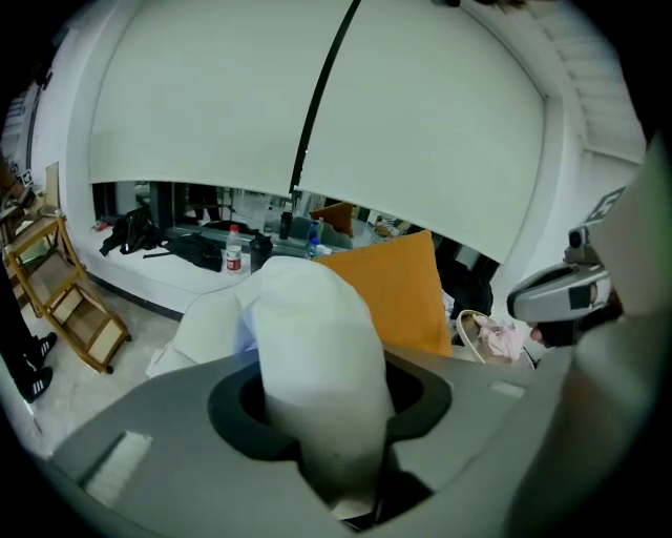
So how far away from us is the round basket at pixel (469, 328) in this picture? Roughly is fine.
75 cm or so.
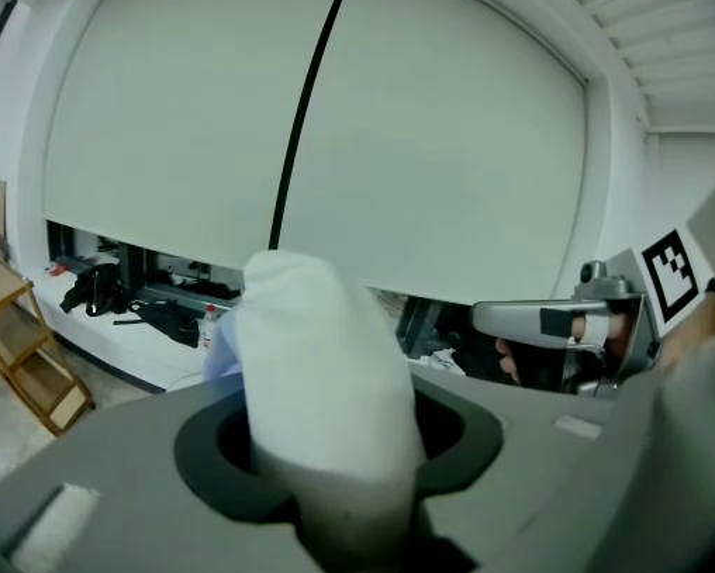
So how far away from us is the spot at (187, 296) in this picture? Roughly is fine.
101 cm or so.
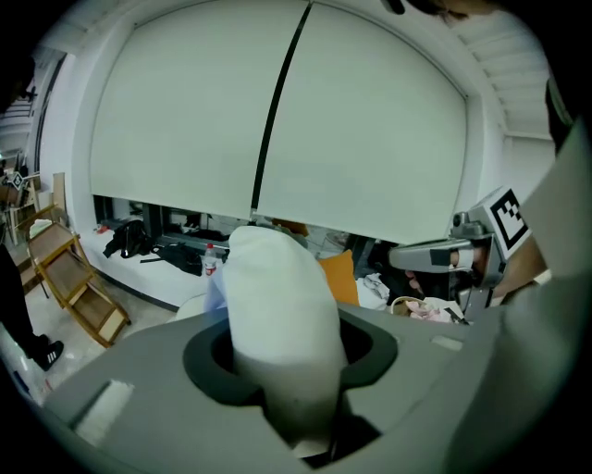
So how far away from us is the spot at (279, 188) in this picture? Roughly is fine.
73 cm or so.
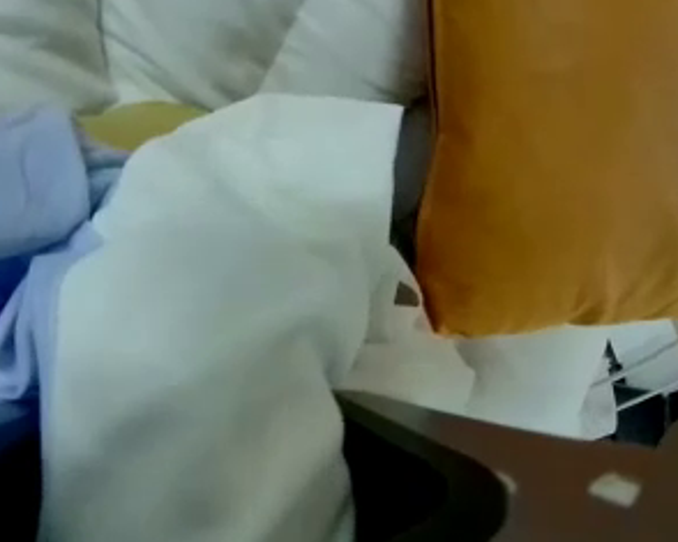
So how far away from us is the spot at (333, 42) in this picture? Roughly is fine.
25 cm or so.
